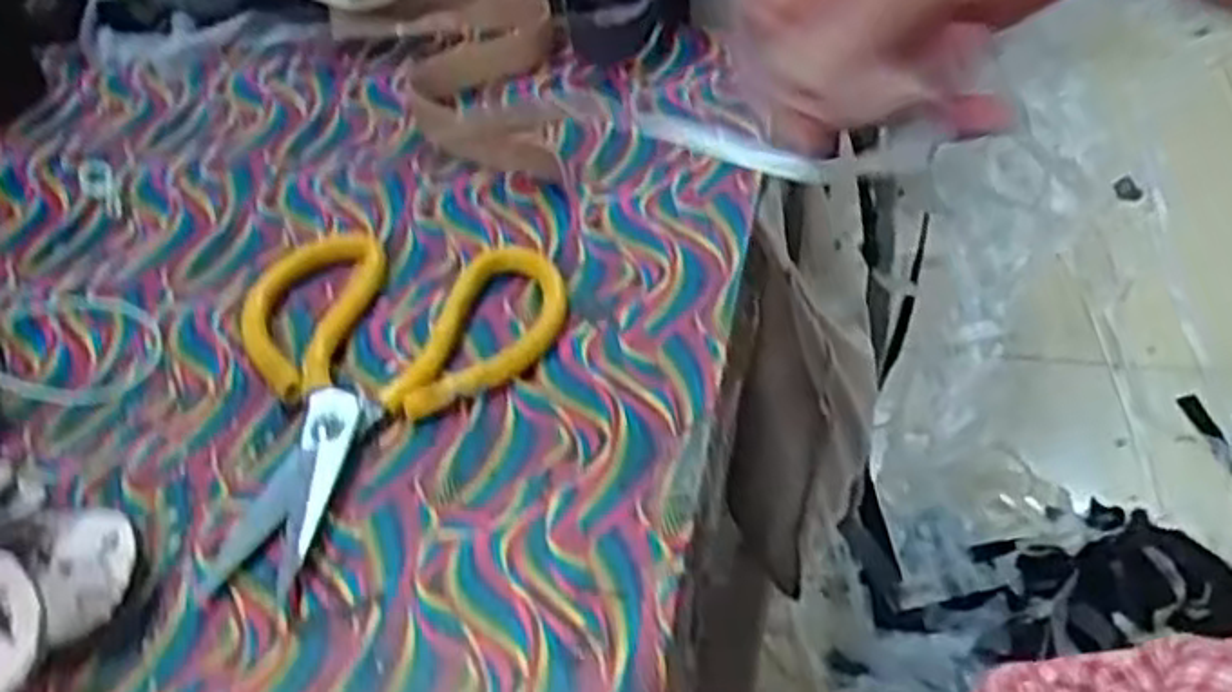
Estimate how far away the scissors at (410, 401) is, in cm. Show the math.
Opposite edges: (199, 598), (547, 257)
True size across the view ≈ 18.5 cm
Size in pixels = sqrt((547 - 199)^2 + (598 - 257)^2) = 487 px
Focal length ≈ 1150 px
Depth = focal length * true size / size in pixels = 1150 * 18.5 / 487 = 43.7 cm
